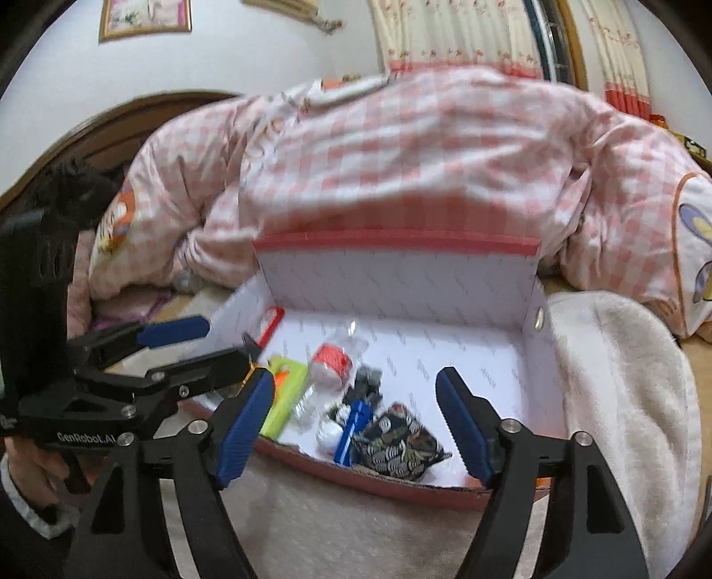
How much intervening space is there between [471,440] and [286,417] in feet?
0.50

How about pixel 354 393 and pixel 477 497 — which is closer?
pixel 477 497

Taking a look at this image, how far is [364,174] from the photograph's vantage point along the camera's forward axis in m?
0.23

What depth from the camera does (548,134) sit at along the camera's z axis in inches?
7.05

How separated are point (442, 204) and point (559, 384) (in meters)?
0.16

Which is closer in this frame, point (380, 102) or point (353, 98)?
point (380, 102)

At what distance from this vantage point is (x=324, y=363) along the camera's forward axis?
19.8 centimetres

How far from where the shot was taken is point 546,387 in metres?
0.14

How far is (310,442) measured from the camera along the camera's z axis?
176 millimetres

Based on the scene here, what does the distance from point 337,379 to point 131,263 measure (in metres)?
0.42

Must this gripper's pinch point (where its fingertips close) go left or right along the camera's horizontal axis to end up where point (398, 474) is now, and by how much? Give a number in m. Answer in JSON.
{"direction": "right", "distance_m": 0.022}

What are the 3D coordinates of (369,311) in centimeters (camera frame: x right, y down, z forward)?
(1.3, 1.3, 27.8)

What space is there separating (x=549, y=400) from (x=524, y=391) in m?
0.04

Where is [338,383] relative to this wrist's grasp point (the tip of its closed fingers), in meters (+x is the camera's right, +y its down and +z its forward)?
(-0.014, 0.026, 0.066)

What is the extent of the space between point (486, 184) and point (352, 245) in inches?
5.06

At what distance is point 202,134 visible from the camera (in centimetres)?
34.9

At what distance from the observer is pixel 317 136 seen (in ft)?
0.84

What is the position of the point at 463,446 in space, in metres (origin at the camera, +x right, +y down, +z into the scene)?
(0.037, 0.051, 0.079)

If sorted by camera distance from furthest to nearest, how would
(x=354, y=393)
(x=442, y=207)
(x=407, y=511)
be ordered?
(x=442, y=207) > (x=354, y=393) > (x=407, y=511)

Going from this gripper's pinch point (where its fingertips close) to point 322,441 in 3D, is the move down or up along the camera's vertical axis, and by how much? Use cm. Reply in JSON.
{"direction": "down", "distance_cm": 5.5}

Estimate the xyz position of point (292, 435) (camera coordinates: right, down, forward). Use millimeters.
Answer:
(-48, 102, 182)

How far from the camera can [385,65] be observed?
1671 mm

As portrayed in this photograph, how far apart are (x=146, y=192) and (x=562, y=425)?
1.865 ft

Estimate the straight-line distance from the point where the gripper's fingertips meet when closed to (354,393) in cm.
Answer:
5.9

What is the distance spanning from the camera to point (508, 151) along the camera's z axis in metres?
0.19

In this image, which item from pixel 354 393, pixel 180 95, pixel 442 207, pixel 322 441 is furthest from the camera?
pixel 180 95

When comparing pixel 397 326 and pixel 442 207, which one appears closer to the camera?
pixel 442 207
